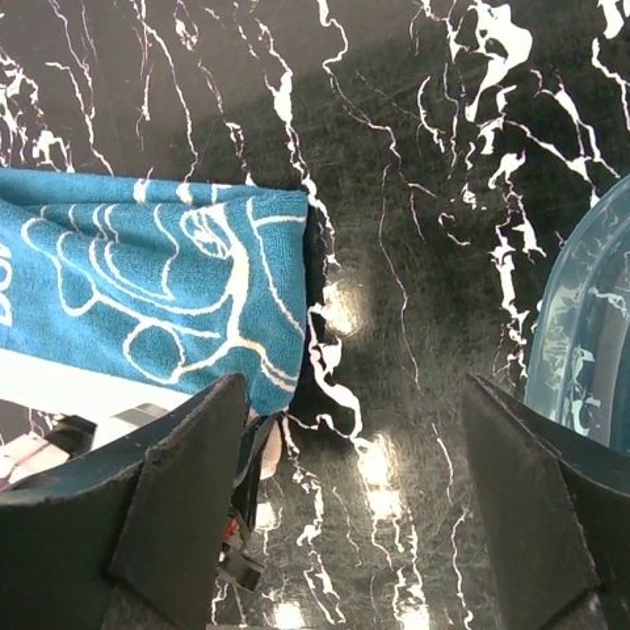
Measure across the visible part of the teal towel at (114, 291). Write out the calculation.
Actual size ≈ 13.4 cm
Edge pixels: (109, 373), (123, 179)
Size in the image = √((123 − 109)² + (373 − 179)²) = 195 px
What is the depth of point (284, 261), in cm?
30.7
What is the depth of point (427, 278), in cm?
29.6
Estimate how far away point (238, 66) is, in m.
0.309
